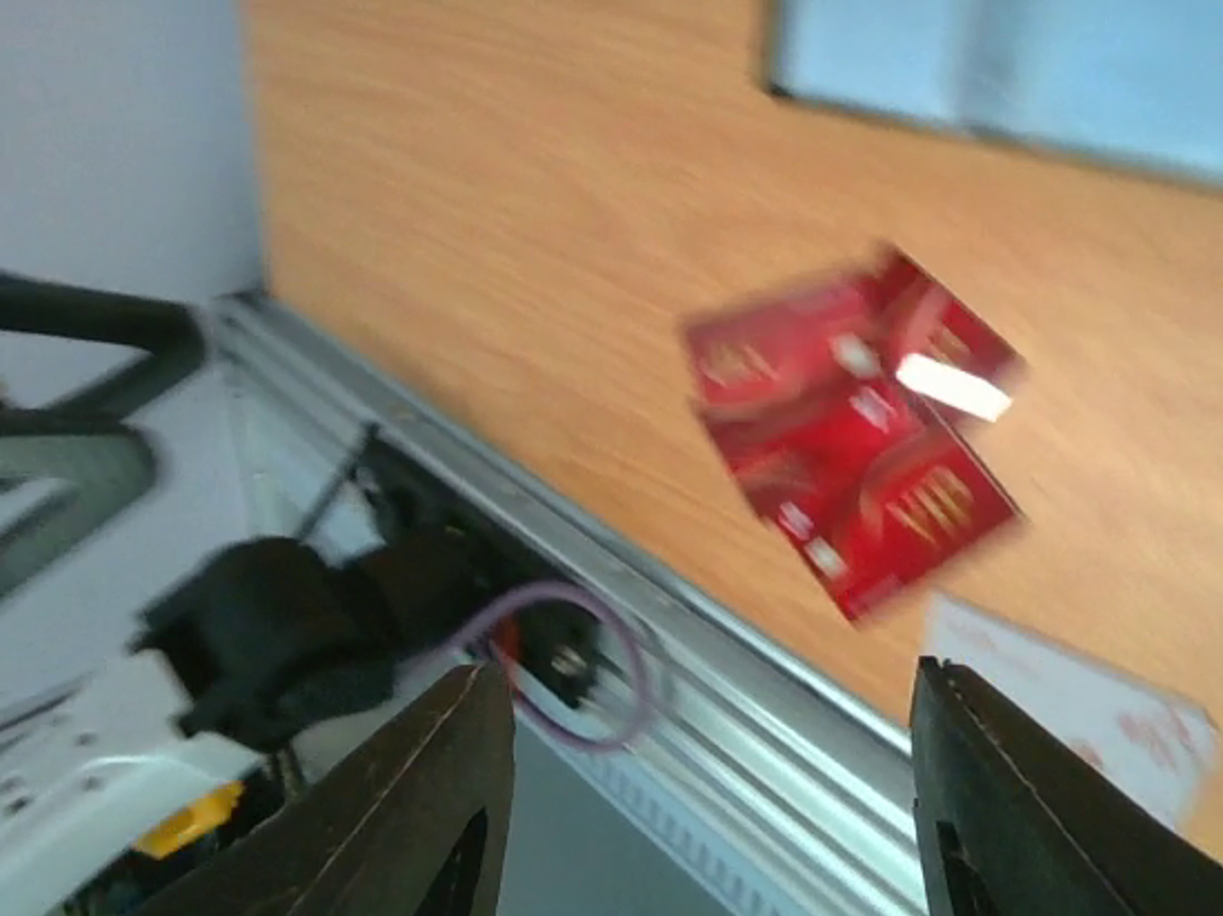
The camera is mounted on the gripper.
Input: Nudge the white credit card at (x=1148, y=739) a little leftward in the picture: are the red vip card at (x=926, y=501) and the white credit card at (x=1148, y=739) then closer together or further apart?
Output: Closer together
Input: If the red vip card at (x=926, y=501) were pushed sideways until it fit snugly against the white credit card at (x=1148, y=739), which way would it travel in the photo, right or left?
Output: Right
